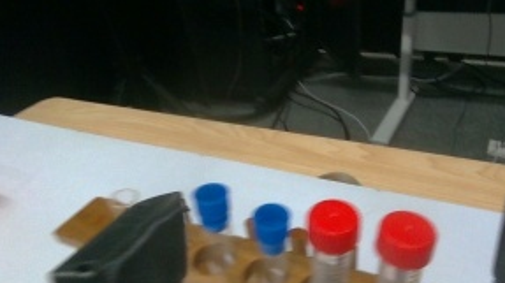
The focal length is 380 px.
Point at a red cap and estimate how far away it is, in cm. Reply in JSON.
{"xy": [407, 236], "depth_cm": 13.5}
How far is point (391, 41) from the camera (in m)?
2.001
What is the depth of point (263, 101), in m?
1.718
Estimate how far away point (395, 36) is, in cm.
197.2
